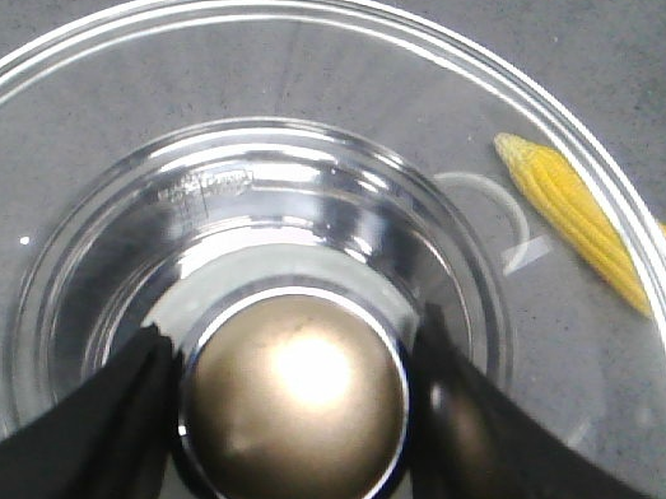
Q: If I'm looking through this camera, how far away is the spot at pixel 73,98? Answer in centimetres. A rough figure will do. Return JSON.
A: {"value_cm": 52}
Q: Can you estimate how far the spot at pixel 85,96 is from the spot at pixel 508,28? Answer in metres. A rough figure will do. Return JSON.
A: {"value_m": 0.40}
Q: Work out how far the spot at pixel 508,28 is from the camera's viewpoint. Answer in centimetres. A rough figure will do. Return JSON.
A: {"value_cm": 61}
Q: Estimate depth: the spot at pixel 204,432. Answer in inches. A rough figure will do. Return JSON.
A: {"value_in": 4}
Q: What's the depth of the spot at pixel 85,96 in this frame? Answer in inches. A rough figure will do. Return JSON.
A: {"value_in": 21}
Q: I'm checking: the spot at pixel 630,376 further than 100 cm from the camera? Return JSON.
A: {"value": false}
